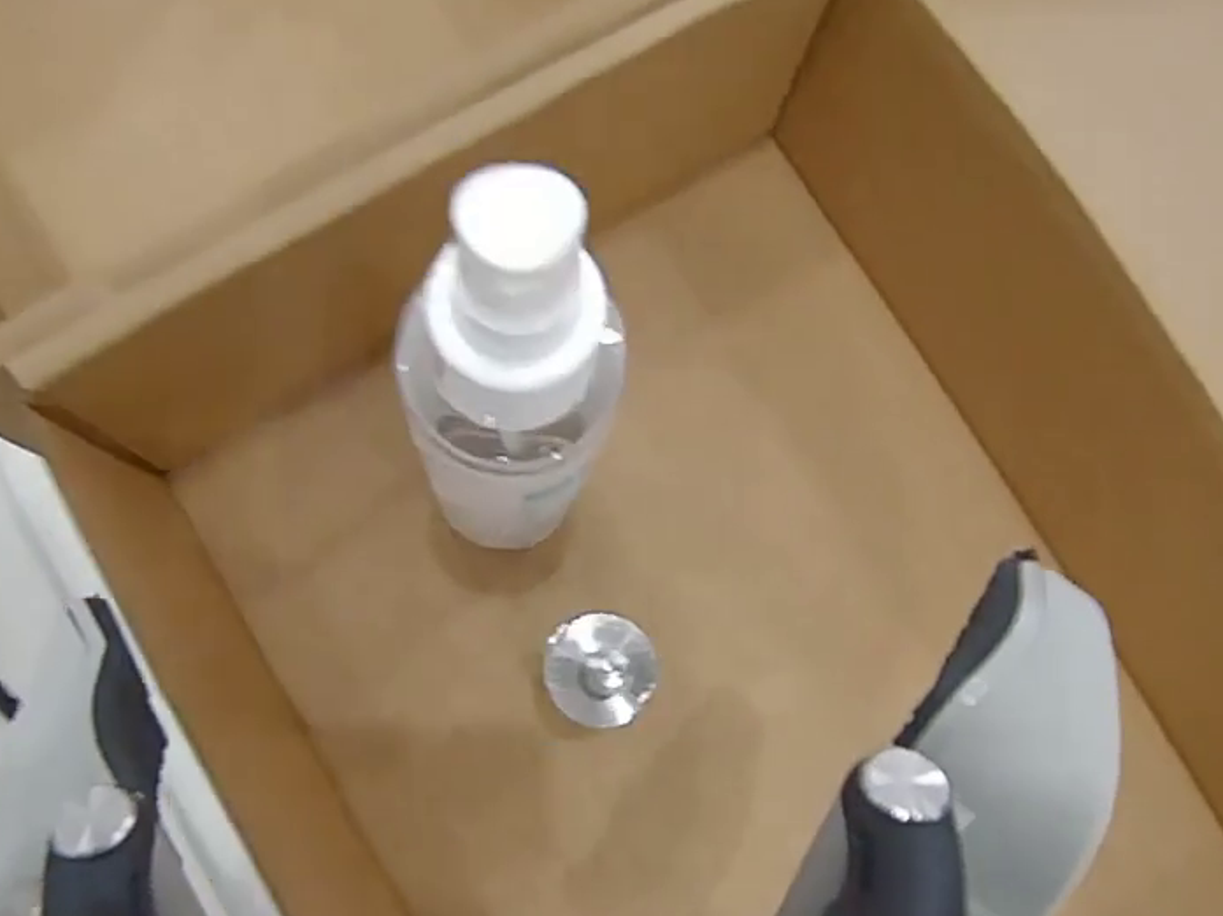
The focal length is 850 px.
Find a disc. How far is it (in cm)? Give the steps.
Pixel: (595, 667)
Endpoints: (600, 613), (600, 729)
Apparent size = 729 - 613 = 116 px
Physical size ~ 3.0 cm
Distance = focal length * physical size / apparent size = 850 * 3.0 / 116 = 22.0 cm
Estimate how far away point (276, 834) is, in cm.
16.8
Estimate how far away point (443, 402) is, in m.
0.13
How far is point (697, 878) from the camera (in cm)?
22.0
